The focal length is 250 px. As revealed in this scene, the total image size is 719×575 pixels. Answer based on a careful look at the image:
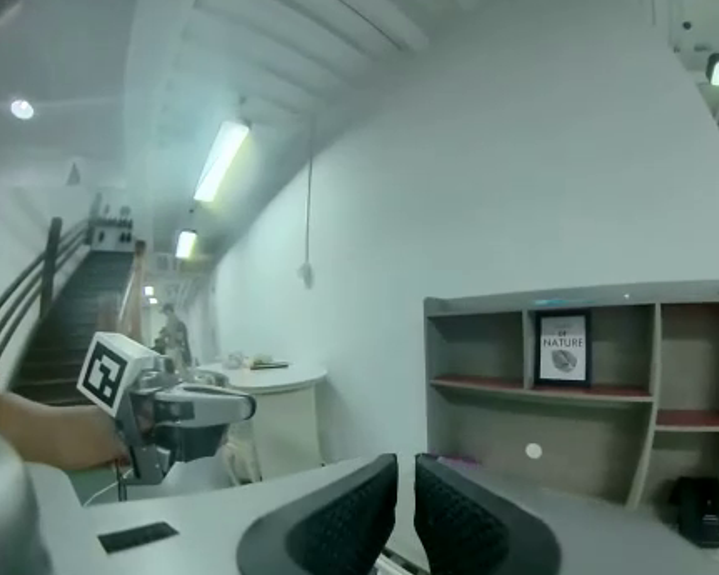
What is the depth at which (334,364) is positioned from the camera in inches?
53.57

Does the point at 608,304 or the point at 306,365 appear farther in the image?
the point at 306,365

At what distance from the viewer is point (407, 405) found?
0.948 metres

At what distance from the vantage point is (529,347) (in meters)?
0.531

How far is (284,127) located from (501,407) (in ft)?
8.118

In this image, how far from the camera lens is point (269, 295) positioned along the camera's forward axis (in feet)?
7.062

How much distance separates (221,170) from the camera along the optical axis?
192.7 centimetres

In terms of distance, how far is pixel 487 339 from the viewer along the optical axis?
712 mm

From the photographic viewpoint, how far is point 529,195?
0.665 metres

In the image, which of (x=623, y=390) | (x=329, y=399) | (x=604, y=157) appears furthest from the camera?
(x=329, y=399)

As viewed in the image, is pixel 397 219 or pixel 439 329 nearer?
pixel 439 329

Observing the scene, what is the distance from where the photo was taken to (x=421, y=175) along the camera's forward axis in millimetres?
1013

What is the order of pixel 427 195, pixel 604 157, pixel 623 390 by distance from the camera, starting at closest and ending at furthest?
pixel 623 390 → pixel 604 157 → pixel 427 195

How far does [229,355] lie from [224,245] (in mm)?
2869

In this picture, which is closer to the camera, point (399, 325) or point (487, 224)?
point (487, 224)

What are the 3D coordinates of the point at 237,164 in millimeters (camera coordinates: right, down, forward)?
(-1252, -1260, 2443)

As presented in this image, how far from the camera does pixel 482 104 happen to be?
813mm

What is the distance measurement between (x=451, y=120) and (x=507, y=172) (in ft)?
1.252

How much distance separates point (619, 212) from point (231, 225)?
4.010 metres

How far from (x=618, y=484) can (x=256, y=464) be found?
1.431 meters

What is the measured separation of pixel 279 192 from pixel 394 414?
2.027m

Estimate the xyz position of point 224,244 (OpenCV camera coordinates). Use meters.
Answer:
(-2.058, -0.690, 3.757)

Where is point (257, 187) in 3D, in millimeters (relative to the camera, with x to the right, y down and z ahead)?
(-1120, -1097, 2702)
